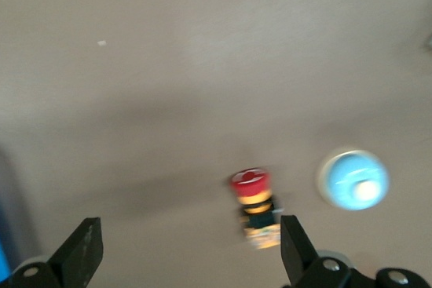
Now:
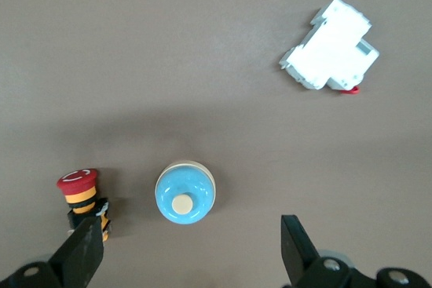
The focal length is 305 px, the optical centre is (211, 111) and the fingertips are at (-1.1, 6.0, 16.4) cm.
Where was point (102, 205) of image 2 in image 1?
[274, 202]
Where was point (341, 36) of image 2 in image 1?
out of view
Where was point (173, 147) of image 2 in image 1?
[331, 137]
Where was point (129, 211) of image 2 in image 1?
[296, 204]
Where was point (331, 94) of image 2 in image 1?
out of view
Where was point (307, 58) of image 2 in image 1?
out of view
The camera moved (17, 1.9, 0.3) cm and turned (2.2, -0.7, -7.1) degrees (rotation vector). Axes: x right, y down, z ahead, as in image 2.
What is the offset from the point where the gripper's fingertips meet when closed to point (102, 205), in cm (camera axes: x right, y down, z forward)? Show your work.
Match in image 1: (274, 202)
Lens distortion: small
With the camera's turn undone = (274, 202) rotated by (-2.2, 0.7, 7.1) degrees = (266, 223)
Parallax in x = 266 - 102 = 164 px
Pixels from centre = 266 - 211 = 55 px
Depth = (focal length * move right - pixels from centre * move ahead) / parallax = (305 * 17 - 55 * 0.3) / 164 = (5185 - 16.5) / 164 = 5168.5 / 164 = 31.5 cm
Right of the camera = (x - centre x) * depth / focal length = (102 - 211) * 31.5 / 305 = -11.3 cm
Down from the camera = (y - centre y) * depth / focal length = (205 - 111) * 31.5 / 305 = 9.7 cm
From the fingertips = (right, down, depth) - fingertips = (-11.3, 9.7, 31.5) - (-1.1, 6.0, 16.4) = (-10.2, 3.7, 15.1) cm
If I closed now, would that point be between the fingertips? no
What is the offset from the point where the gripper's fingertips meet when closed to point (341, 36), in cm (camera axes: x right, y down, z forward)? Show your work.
Match in image 1: out of view, so can't triangulate
Depth: about 28.0 cm
Right of the camera = (x - centre x) * depth / focal length = (341 - 211) * 28.0 / 305 = 11.9 cm
Down from the camera = (y - centre y) * depth / focal length = (36 - 111) * 28.0 / 305 = -6.9 cm
From the fingertips = (right, down, depth) - fingertips = (11.9, -6.9, 28.0) - (-1.1, 6.0, 16.4) = (13.0, -12.9, 11.6) cm
If I closed now, would that point be between the fingertips? no
